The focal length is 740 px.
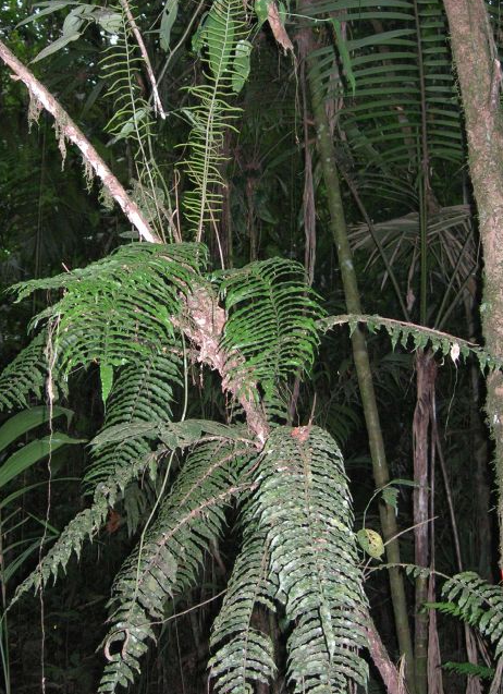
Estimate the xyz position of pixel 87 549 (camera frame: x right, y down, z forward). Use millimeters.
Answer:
(-784, 969, 3542)

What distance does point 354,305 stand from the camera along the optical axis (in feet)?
5.23

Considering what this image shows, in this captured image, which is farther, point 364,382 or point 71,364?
point 364,382

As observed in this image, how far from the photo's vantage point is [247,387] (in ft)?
3.00

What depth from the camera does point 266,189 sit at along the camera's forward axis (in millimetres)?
2760

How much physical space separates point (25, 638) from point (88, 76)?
112 inches

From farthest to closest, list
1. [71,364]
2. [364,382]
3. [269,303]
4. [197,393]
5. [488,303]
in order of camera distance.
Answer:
[197,393] > [364,382] > [488,303] > [269,303] > [71,364]

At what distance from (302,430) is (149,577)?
0.92 ft

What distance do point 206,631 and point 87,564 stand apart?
117 cm

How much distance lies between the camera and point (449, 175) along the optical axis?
2.81 metres

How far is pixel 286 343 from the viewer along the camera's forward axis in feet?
3.08

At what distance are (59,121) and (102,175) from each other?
0.10 metres

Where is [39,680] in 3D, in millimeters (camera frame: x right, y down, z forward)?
(-1035, 1629, 3619)

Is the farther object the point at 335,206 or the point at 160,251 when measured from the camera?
the point at 335,206

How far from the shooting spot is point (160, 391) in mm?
1054

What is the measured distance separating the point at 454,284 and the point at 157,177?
995 mm

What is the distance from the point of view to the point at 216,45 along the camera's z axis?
1.15 meters

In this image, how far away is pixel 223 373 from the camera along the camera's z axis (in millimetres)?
1008

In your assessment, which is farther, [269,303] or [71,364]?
[269,303]

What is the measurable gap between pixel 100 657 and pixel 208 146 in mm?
2873

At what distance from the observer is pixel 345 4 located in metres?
1.58

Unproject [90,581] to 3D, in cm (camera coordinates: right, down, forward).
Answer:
(-85, 124, 393)

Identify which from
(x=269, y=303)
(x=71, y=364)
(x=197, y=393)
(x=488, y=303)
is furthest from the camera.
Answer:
(x=197, y=393)
